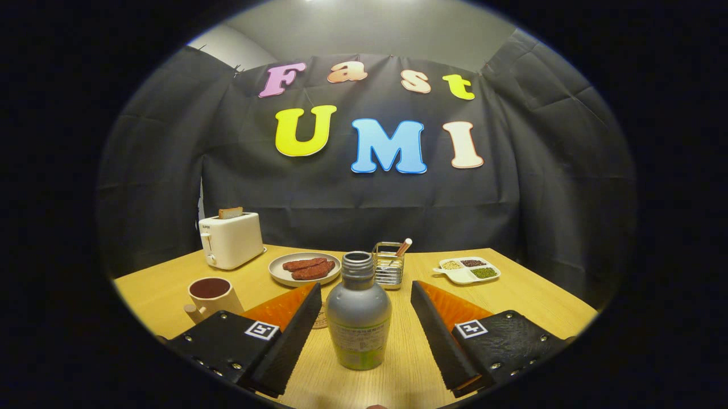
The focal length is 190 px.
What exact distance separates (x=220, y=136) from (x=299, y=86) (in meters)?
0.543

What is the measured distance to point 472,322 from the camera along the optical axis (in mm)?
69

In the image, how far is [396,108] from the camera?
28.17 inches

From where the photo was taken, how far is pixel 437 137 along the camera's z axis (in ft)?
2.348

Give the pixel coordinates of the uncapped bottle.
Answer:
(358, 318)

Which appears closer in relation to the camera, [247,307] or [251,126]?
[247,307]

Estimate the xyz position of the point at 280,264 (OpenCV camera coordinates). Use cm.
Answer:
(-24.4, 17.0, 46.1)

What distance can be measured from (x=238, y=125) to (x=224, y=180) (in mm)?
352

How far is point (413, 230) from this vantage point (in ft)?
2.396

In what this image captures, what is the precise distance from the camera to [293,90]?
2.344ft

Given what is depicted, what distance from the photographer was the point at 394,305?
310 millimetres

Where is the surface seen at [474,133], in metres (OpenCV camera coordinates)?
(0.504, -0.428, 0.710)

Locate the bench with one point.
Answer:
(528, 296)

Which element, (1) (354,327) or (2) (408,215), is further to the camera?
(2) (408,215)

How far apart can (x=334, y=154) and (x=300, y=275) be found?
549 mm

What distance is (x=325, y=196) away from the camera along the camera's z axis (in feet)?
2.405

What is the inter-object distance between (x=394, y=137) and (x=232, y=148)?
0.811 m

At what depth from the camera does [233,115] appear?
2.344 feet

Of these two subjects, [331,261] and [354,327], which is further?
[331,261]
